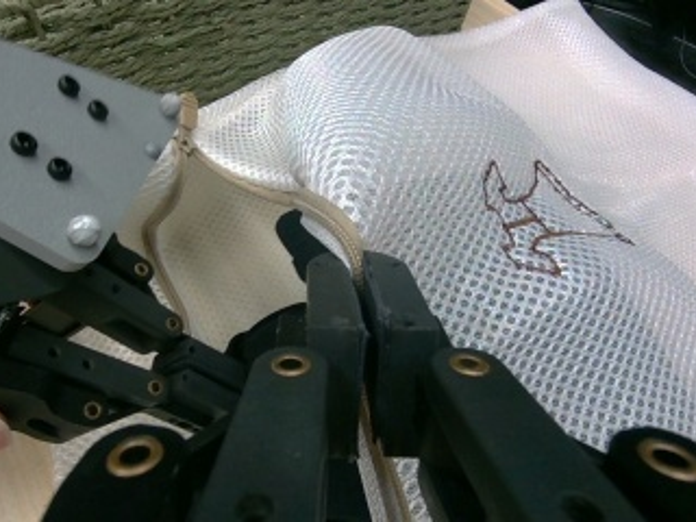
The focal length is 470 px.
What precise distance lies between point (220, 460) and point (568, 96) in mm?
370

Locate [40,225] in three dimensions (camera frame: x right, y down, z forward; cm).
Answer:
(-4.3, -0.5, 6.2)

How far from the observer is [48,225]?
6.3 cm

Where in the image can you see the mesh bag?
(525, 164)

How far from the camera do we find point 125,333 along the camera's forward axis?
15.5 cm

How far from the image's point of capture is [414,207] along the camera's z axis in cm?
17.0

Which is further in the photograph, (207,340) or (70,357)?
(207,340)

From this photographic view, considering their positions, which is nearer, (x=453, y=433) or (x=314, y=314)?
(x=453, y=433)

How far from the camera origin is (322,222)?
0.15 metres

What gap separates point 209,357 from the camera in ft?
0.55

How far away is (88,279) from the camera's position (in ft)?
0.43

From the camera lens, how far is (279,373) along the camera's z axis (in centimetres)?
8.5

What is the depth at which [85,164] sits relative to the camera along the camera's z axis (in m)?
0.07

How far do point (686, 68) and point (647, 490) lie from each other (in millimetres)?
1182

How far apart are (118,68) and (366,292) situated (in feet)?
0.62

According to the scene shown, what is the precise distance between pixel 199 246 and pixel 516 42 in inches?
11.89

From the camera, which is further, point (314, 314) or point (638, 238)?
point (638, 238)

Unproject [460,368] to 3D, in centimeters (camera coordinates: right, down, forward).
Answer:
(2.0, 2.0, 8.9)
